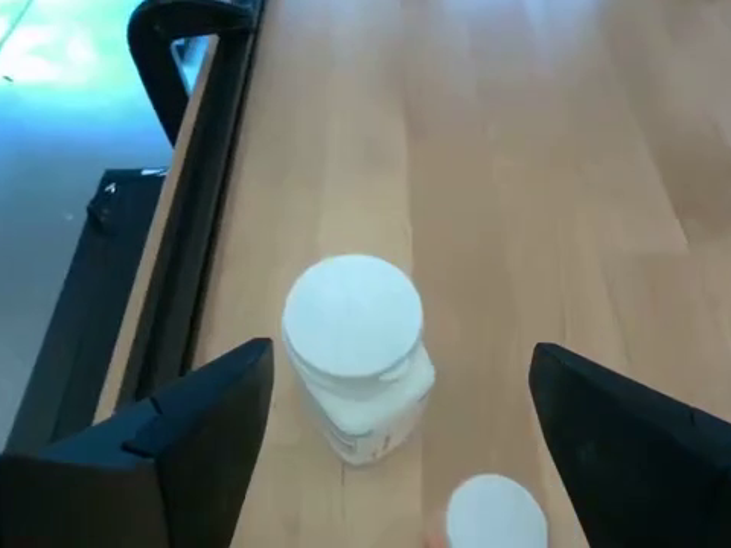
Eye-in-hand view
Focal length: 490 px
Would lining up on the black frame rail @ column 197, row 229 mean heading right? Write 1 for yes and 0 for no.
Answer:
0
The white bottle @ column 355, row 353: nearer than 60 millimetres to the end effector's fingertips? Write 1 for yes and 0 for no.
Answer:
1
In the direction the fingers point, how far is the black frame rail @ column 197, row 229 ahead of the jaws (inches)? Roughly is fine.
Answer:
5
